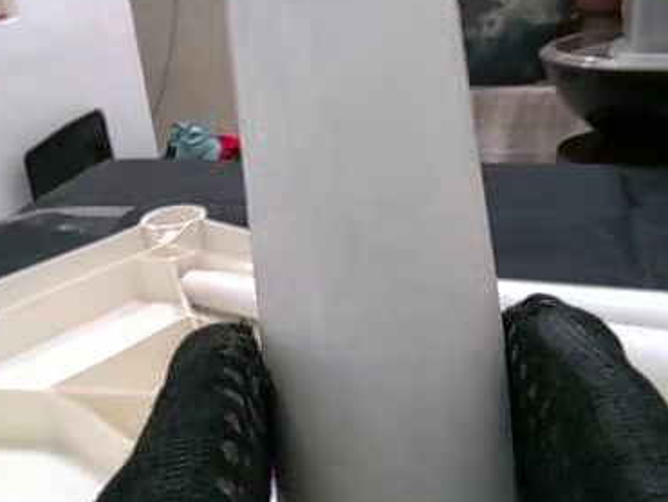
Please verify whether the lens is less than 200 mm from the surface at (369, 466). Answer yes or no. Yes
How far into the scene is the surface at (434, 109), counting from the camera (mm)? 88 mm
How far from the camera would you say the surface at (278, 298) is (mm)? 89 mm
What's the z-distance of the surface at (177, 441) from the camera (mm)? 66 mm
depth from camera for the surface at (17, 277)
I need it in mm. 392 mm
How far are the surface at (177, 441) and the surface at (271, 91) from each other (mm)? 45 mm
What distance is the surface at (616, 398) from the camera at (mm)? 69 mm
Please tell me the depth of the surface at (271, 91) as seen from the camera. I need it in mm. 90 mm
